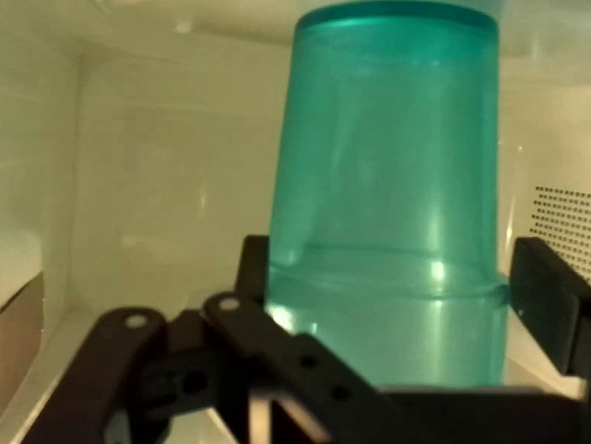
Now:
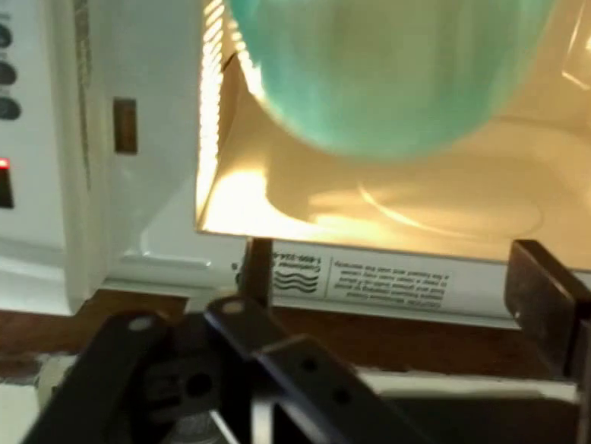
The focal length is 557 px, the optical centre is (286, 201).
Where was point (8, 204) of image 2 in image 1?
out of view
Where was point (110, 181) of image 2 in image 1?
out of view
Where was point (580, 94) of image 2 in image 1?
hidden
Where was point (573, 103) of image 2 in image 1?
hidden
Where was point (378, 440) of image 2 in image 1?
on the gripper
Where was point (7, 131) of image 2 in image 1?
out of view
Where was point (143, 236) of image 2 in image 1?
out of view
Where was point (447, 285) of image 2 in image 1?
out of view
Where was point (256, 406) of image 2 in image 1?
on the gripper
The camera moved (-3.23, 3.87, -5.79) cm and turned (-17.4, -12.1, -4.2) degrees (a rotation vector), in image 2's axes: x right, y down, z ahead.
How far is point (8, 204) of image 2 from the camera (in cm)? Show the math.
In image 1: out of view, so can't triangulate
Depth by eye: about 20.0 cm
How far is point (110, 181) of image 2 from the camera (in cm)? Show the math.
In image 1: out of view, so can't triangulate
Depth by eye: about 22.3 cm
